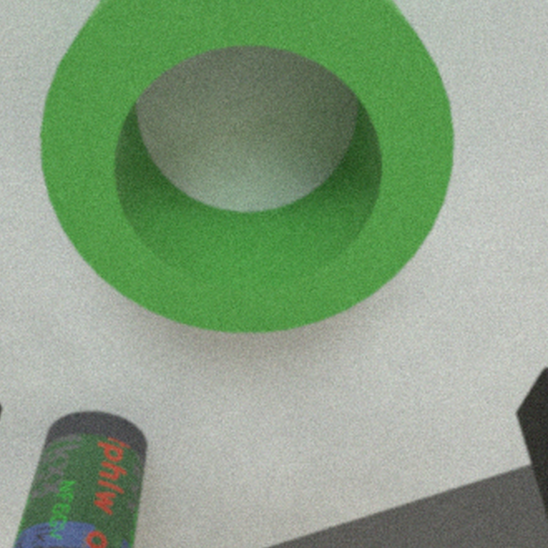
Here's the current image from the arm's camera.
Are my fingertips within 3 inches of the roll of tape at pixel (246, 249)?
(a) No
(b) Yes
a
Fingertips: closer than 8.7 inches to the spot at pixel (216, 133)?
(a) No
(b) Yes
b
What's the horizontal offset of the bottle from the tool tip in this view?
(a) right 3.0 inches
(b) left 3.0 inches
b
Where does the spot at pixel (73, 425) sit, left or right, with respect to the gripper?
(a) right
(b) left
b
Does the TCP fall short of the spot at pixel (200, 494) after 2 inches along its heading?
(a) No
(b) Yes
b
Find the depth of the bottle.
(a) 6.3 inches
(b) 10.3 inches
b
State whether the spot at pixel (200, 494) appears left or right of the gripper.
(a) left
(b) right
a
